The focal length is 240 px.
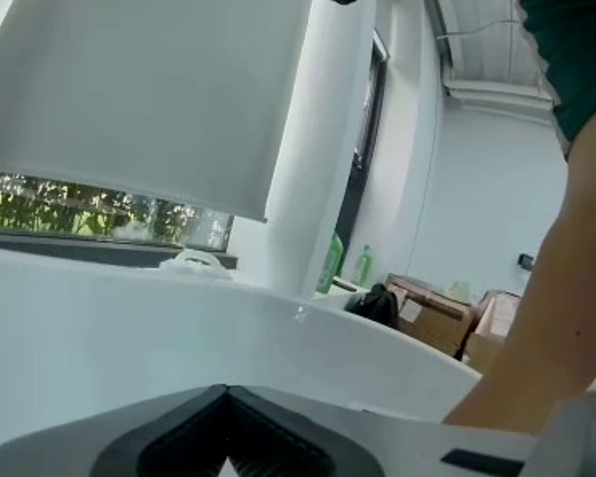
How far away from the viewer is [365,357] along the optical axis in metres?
0.367

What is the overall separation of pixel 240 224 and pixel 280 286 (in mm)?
271

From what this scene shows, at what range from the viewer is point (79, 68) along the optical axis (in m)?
0.293

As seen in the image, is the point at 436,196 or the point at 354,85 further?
the point at 436,196

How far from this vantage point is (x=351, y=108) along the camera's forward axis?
2.301 ft

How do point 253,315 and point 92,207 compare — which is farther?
point 92,207

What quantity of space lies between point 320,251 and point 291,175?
0.251m

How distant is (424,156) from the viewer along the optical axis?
1.709m

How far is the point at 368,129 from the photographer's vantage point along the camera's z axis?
4.726ft

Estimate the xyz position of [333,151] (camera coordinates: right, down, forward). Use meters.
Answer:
(0.107, -0.250, 0.716)

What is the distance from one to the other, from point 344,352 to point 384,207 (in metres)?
1.157

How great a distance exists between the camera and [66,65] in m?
0.272

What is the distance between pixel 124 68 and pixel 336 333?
0.644 metres

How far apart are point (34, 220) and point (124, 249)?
0.266 meters

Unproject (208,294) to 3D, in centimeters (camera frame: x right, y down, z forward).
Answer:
(-12.5, 7.9, 32.0)

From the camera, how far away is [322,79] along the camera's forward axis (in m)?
0.729

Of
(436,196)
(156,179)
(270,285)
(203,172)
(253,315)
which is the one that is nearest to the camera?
(253,315)

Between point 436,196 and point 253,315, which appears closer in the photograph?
point 253,315

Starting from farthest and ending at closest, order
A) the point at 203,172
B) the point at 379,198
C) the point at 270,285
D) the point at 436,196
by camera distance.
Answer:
the point at 436,196 > the point at 379,198 > the point at 270,285 > the point at 203,172

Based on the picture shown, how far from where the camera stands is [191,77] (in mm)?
493

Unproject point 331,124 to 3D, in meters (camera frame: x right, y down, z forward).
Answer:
(0.109, -0.335, 0.717)

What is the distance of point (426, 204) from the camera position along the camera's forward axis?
6.714 ft

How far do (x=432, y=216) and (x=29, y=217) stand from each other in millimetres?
2719
